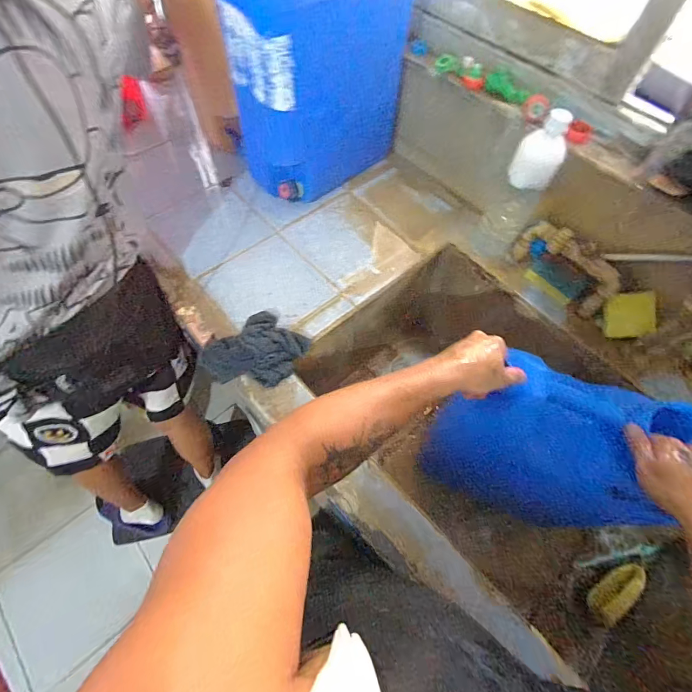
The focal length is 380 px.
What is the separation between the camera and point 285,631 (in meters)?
0.210

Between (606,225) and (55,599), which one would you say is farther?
(55,599)

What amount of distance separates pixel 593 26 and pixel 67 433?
3.831ft

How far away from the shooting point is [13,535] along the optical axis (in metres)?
1.361

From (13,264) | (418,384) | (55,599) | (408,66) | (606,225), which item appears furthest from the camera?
(55,599)

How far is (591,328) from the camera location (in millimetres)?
719

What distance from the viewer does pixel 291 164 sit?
0.784 metres

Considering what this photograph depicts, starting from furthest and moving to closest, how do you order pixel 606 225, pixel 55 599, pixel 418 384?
pixel 55 599, pixel 606 225, pixel 418 384

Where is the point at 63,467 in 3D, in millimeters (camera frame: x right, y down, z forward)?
(-628, 270, 841)

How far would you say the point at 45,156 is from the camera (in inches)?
17.65

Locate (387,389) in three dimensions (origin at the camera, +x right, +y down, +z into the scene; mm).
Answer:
(44, 46, 398)

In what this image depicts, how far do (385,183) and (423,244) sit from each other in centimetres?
20.8

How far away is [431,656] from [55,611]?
1481 millimetres

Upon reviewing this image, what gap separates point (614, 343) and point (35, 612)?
189.8 cm

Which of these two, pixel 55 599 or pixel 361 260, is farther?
pixel 55 599

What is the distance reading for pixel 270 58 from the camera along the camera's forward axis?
0.570 m

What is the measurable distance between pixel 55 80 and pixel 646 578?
4.155ft

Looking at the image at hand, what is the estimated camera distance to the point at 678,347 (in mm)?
695

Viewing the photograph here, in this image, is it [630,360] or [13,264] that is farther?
[630,360]

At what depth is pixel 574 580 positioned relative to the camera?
79.4 centimetres

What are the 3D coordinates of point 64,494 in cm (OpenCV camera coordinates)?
(-103.3, 54.6, 138.5)

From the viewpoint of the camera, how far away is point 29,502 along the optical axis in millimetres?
1382

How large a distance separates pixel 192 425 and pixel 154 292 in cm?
72.0
